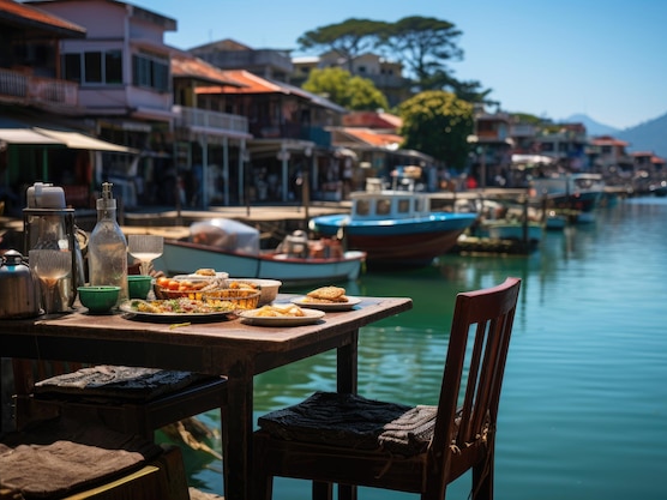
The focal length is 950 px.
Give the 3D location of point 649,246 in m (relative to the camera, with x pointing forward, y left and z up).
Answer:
(34.81, -11.61, 0.13)

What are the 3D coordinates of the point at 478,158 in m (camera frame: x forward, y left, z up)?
(75.22, -11.44, 7.22)

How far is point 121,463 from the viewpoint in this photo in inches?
112

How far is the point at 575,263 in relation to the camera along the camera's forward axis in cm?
2837

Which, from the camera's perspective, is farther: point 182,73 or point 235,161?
point 235,161

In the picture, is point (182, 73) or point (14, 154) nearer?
point (14, 154)

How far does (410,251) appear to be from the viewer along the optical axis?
82.8ft

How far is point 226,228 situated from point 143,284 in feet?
48.5

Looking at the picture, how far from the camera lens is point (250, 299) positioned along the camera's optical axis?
3700 mm

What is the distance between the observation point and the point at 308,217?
27.1 metres

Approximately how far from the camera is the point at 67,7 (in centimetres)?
2762

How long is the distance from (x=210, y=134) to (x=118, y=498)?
30783 mm

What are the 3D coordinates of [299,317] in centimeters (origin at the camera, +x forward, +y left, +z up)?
(330, 12, -23)

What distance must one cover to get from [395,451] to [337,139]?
48357mm

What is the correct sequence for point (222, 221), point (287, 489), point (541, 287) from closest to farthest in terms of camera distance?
point (287, 489) → point (222, 221) → point (541, 287)

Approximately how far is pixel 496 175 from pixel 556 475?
72403mm

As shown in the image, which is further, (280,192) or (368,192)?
(280,192)

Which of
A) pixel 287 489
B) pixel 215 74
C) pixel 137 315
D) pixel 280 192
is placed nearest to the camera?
pixel 137 315

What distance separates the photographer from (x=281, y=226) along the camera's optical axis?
997 inches

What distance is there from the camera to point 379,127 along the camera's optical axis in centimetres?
6596

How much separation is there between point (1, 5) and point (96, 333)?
20.1 metres

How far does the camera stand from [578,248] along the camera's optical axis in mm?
34037

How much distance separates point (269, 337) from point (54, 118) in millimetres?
21726
